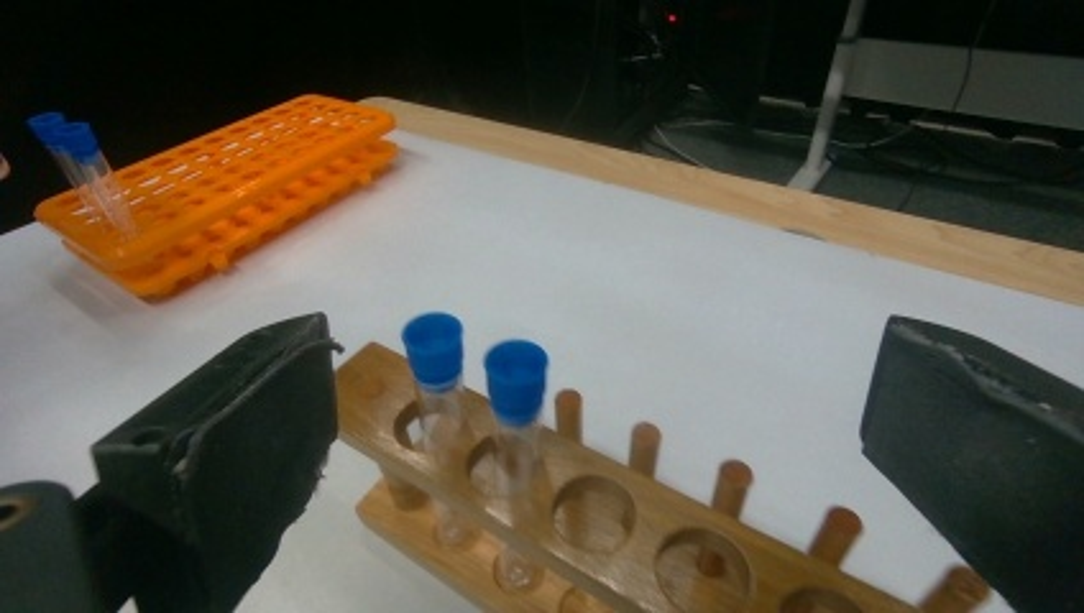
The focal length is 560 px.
Judging by true size rather than image size, which is smaller: the blue cap at 517,361 or the orange rack at 223,190?
=> The blue cap.
Which way must the blue cap at 517,361 move to reach the orange rack at 223,190, left or right?
=> Left.
Okay, so there's the blue cap at 517,361. Is the orange rack at 223,190 farther from the camera than that, or closer?
=> Farther.
Which is it in the photo: is the blue cap at 517,361 up or down from the orange rack at 223,190?
=> Down.
